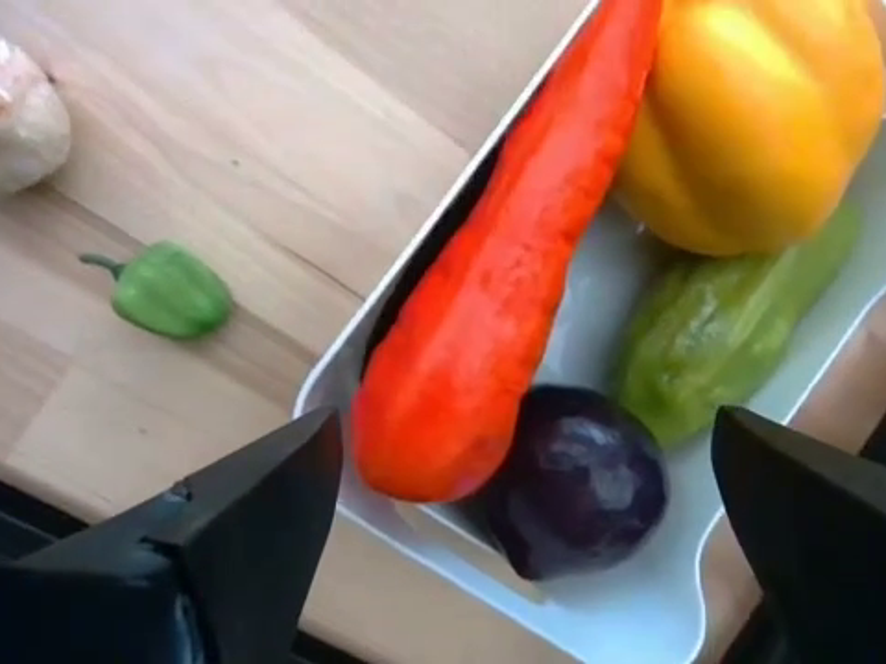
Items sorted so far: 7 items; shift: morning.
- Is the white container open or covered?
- It is open, with no lid on it.
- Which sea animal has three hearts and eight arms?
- An octopus.
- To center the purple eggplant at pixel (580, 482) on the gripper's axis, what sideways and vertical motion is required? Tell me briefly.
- 0.017 m right and 0.046 m down.
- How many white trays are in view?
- Just one.
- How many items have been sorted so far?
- 7 items have been sorted so far.
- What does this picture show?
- A gripper is above a wooden surface with a white tray of colourful vegetables, and a small green pepper and a pale rounded item lie outside the tray.
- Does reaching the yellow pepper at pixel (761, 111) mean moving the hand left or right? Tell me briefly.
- Should be right.
